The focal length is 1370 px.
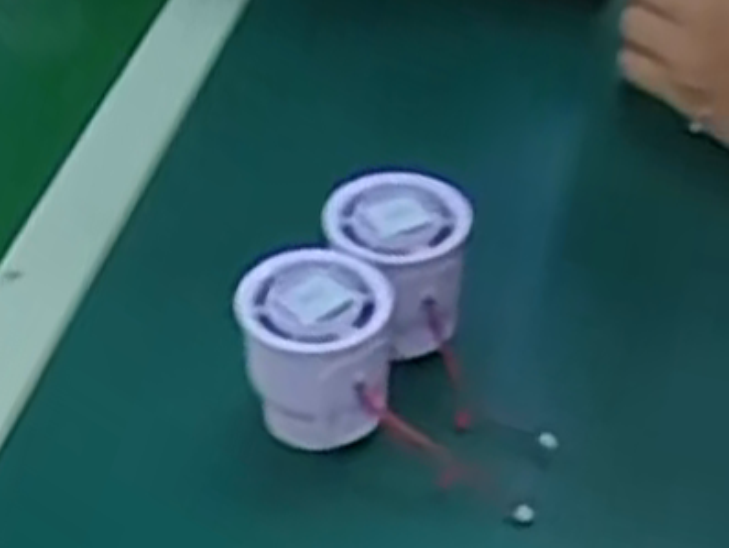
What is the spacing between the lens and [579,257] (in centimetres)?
66.7

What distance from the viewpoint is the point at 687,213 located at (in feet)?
2.099

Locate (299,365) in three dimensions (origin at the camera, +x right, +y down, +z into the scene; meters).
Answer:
(-0.022, 0.031, 0.465)

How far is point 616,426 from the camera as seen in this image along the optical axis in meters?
0.607

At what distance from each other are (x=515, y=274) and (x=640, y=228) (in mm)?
65

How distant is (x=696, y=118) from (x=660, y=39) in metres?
0.040

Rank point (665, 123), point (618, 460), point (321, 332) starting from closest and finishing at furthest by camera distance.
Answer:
1. point (321, 332)
2. point (618, 460)
3. point (665, 123)

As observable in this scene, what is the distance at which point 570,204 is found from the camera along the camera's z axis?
0.684 m

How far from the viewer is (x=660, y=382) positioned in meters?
0.630

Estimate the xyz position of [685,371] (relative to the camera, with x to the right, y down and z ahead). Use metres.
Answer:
(0.143, 0.043, 0.630)

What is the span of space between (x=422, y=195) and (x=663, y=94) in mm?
186

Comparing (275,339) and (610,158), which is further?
(610,158)

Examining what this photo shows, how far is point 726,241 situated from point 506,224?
0.111 metres

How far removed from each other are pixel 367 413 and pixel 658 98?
0.260 metres

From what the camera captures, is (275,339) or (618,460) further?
(618,460)

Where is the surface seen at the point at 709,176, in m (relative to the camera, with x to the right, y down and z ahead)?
(0.156, -0.044, 0.638)

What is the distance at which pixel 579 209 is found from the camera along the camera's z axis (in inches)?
26.75

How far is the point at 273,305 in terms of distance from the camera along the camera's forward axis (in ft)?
1.554

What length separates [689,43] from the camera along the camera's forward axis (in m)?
0.618

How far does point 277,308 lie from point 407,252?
5.6cm

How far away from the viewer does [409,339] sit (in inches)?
20.57

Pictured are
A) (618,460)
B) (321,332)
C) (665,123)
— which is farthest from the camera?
(665,123)

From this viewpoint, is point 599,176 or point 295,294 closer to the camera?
point 295,294
